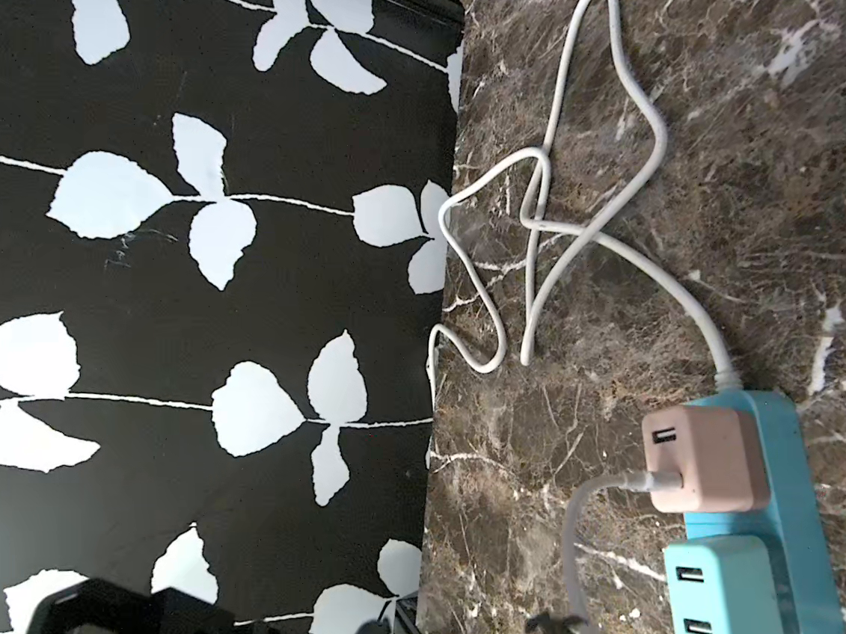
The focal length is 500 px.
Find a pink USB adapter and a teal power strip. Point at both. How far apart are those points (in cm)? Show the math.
Pink USB adapter: at (705, 458), depth ≈ 20.3 cm
Teal power strip: at (781, 583), depth ≈ 20.9 cm
Offset across the image ≈ 6.1 cm
Depth offset = 20.9 − 20.3 = 0.6 cm
Distance = √(offset across the image² + depth offset²) = √(6.1² + 0.6²) = 6.1 cm
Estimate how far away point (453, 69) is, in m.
0.67
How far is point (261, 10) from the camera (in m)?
0.56
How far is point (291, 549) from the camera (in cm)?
57.8
